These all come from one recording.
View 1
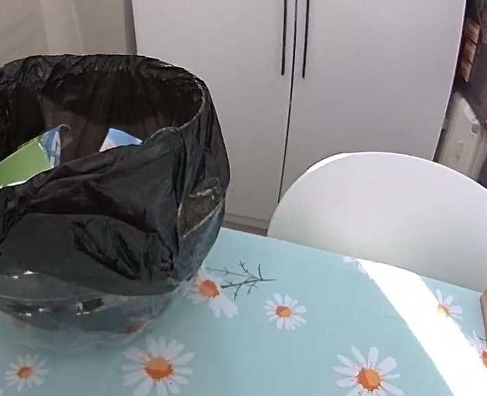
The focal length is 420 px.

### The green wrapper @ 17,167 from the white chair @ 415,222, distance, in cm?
45

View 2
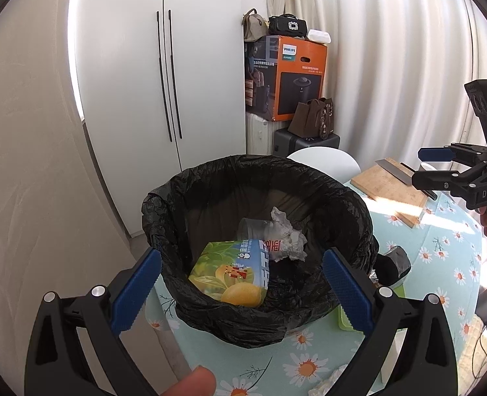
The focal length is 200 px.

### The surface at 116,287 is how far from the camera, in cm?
7

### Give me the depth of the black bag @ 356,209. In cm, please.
21

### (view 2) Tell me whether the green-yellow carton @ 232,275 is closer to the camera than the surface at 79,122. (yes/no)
Yes

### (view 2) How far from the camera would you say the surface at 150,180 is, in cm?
118

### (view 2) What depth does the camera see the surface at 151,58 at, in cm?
78

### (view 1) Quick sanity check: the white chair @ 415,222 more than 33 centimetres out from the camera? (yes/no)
Yes

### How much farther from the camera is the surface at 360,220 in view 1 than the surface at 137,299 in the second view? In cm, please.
44

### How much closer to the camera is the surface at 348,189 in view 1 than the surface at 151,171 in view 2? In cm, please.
63

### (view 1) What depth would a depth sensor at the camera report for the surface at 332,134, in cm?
135

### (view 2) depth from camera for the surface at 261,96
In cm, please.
112

